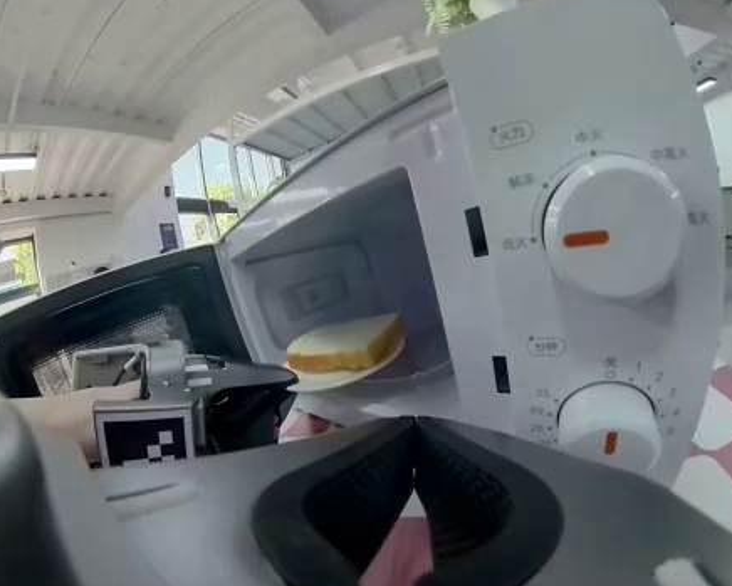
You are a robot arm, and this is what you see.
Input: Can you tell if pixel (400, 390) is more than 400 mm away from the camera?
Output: no
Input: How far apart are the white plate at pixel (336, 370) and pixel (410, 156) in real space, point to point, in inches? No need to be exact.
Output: Roughly 9 in in a straight line.
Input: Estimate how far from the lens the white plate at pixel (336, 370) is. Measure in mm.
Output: I'd say 276 mm.
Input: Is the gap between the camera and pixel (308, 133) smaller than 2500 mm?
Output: yes
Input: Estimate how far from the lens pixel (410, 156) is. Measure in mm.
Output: I'd say 121 mm.
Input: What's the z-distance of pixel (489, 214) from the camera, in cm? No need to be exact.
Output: Looks like 8 cm.
